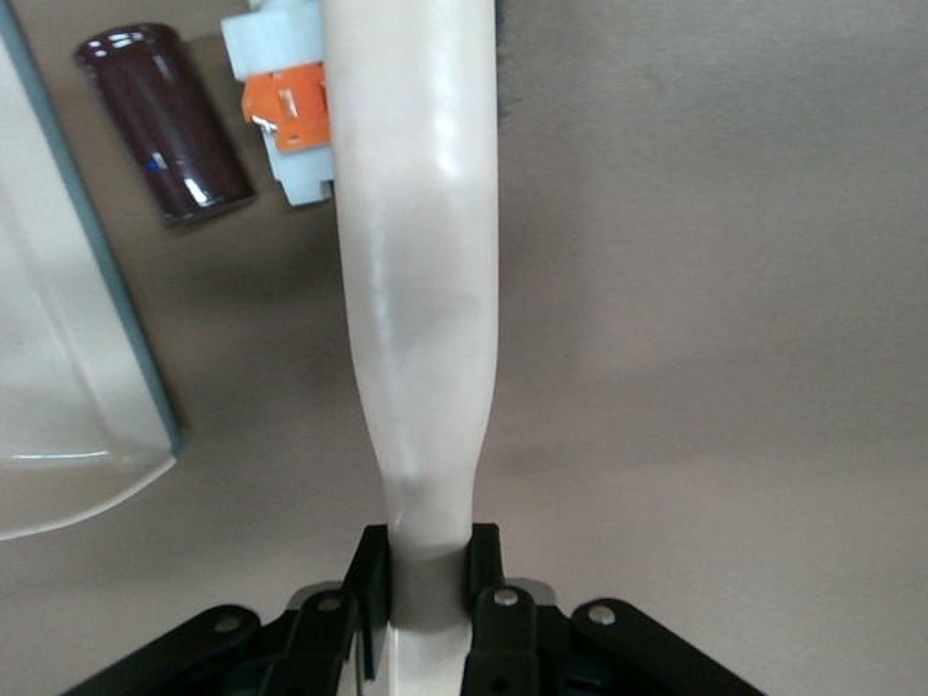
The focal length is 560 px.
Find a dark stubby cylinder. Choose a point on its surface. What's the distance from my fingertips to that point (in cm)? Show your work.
Where the fingertips would meet: at (430, 554), depth ~ 16.4 cm
Dark stubby cylinder: at (142, 76), depth ~ 16.5 cm
Forward = object depth - fingertip depth = 16.5 - 16.4 = 0.1 cm
Right of the fingertips ~ -8.5 cm
Down from the fingertips ~ -14.1 cm
Distance = sqrt(forward**2 + right**2 + down**2) = sqrt(0.1**2 + (-8.5)**2 + (-14.1)**2) = 16.5 cm
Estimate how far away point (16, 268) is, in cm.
19.7
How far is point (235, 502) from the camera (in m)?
0.234
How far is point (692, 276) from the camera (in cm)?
18.6
